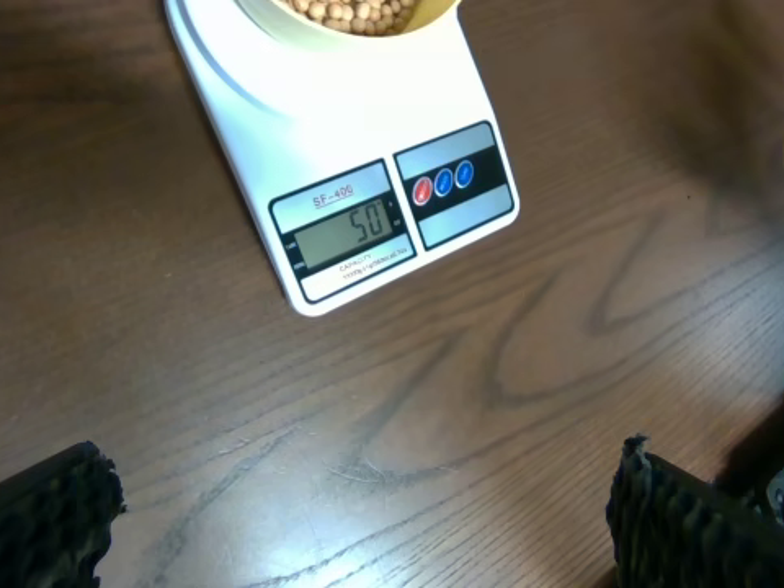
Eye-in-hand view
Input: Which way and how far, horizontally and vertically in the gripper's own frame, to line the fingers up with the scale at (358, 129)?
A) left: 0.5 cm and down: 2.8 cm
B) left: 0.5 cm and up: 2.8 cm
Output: B
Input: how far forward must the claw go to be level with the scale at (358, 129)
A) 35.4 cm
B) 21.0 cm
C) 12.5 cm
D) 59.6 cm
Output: B
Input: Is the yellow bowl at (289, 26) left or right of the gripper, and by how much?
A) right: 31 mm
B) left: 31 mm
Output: B
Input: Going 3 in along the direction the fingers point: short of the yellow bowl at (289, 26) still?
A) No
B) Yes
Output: B
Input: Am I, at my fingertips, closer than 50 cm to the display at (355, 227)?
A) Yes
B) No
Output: A
